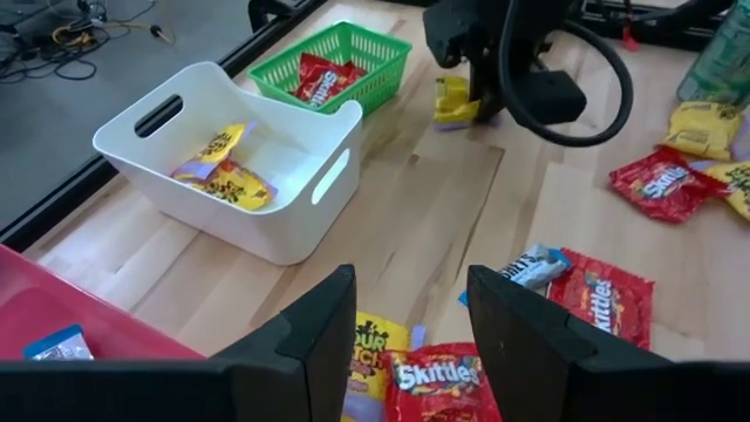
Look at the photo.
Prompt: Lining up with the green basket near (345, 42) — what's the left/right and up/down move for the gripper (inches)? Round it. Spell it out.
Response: Left: two inches / up: four inches.

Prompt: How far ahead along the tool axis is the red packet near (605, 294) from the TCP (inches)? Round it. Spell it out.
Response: Six inches.

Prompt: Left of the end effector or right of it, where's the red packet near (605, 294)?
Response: Right.

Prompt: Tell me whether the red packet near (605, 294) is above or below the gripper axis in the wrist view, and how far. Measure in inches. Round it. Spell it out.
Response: Down: four inches.

